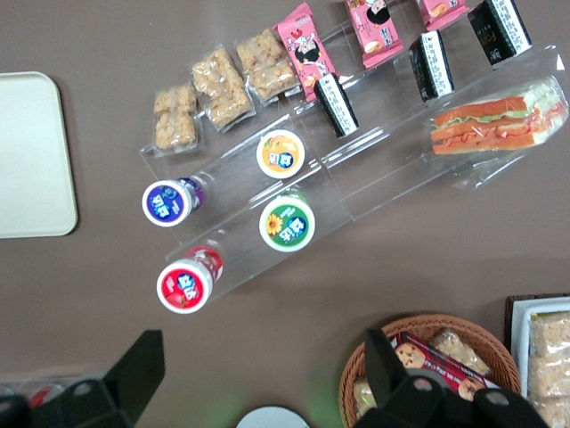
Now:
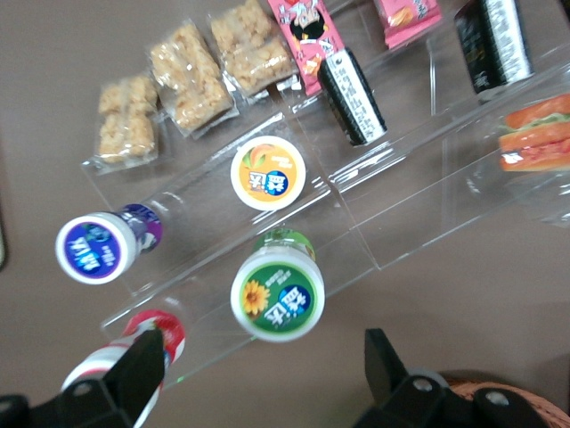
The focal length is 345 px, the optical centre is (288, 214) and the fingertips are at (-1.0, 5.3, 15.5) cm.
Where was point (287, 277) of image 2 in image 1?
[293, 212]
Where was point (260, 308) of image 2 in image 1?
[277, 230]
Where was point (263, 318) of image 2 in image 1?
[278, 237]
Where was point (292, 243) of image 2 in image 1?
[296, 197]
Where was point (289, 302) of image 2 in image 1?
[294, 227]
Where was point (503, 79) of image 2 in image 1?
[436, 94]
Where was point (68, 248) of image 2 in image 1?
[149, 202]
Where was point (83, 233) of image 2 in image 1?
[160, 192]
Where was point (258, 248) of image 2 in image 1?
[275, 198]
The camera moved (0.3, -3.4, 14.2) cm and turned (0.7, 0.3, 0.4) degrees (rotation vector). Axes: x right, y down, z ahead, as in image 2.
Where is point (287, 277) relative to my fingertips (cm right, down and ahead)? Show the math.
Same point in image 1: (293, 212)
Lens distortion: small
Without the rotation = (293, 212) rotated by (-0.7, -0.3, -0.4) degrees = (291, 216)
Parallax in y = 216 - 277 = -61 px
Pixels from centre = 216 - 214 = 2 px
Depth = (focal length * move down - pixels from centre * move ahead) / parallax = (345 * (-3.4) - 2 * 14.2) / (-61) = (-1173 - 28.4) / (-61) = -1201.4 / (-61) = 19.7 cm
Right of the camera = (x - centre x) * depth / focal length = (287 - 288) * 19.7 / 345 = -0.1 cm
Down from the camera = (y - centre y) * depth / focal length = (277 - 214) * 19.7 / 345 = 3.6 cm
Offset = (right, down, depth) - fingertips = (-0.1, 3.6, 19.7) - (-1.0, 5.3, 15.5) = (0.9, -1.7, 4.2) cm
Is that point where the fingertips would close? no
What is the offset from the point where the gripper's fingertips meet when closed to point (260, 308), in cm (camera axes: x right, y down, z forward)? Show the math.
Same point in image 1: (277, 230)
Lens distortion: small
Without the rotation = (277, 230) rotated by (-0.7, -0.3, -0.4) degrees = (275, 234)
Parallax in y = 234 - 308 = -74 px
Pixels from centre = 234 - 214 = 20 px
Depth = (focal length * move down - pixels from centre * move ahead) / parallax = (345 * (-3.4) - 20 * 14.2) / (-74) = (-1173 - 284) / (-74) = -1457 / (-74) = 19.7 cm
Right of the camera = (x - centre x) * depth / focal length = (260 - 288) * 19.7 / 345 = -1.6 cm
Down from the camera = (y - centre y) * depth / focal length = (308 - 214) * 19.7 / 345 = 5.4 cm
Offset = (right, down, depth) - fingertips = (-1.6, 5.4, 19.7) - (-1.0, 5.3, 15.5) = (-0.6, 0.1, 4.2) cm
Is that point where the fingertips would close? no
